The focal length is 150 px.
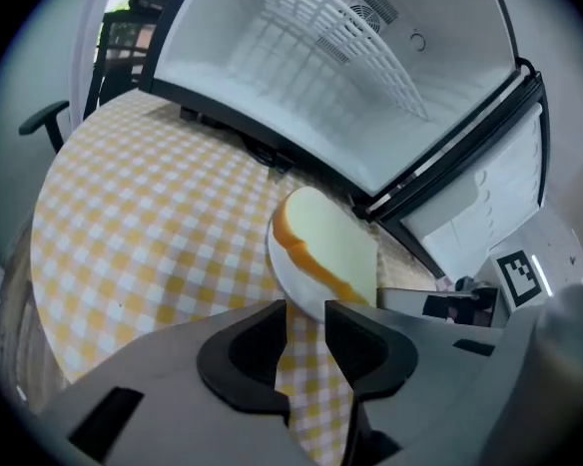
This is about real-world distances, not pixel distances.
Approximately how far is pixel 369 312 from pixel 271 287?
8.0 centimetres

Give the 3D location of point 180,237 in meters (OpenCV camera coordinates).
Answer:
(-0.087, 0.004, 0.106)

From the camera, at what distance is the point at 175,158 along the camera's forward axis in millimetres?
136

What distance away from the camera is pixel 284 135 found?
174 mm

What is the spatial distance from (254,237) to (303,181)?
0.148 m

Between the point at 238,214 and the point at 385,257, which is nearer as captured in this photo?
the point at 238,214

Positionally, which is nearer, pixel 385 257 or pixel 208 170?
pixel 208 170

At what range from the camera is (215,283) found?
0.103 m

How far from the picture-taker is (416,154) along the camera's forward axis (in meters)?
0.187

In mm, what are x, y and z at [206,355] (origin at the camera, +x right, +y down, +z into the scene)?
(-35, 49, 48)

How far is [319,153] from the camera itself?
0.199 metres

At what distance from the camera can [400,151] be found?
0.701 ft

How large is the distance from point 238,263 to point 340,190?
0.864 ft

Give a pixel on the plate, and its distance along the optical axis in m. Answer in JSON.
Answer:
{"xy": [287, 271], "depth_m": 0.130}

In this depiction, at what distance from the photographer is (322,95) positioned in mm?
269

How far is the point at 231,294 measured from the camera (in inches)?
4.15

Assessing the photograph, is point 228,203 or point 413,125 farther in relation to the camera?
point 413,125

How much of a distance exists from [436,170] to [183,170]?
0.342 metres
